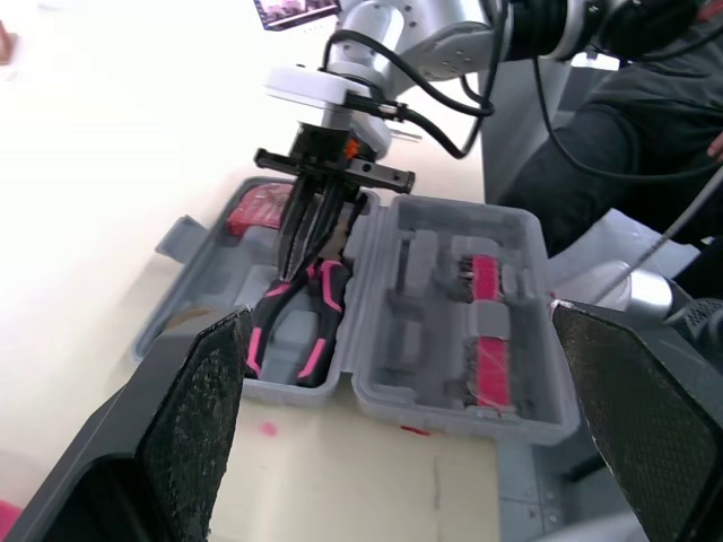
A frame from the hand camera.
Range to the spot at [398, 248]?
Approximately 0.322 m
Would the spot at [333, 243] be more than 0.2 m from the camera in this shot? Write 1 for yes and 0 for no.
1
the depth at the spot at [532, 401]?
Approximately 0.241 m
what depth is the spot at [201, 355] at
Approximately 0.072 m
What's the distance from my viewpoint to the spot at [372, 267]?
Approximately 0.303 m
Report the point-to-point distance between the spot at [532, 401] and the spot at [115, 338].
Approximately 0.242 m
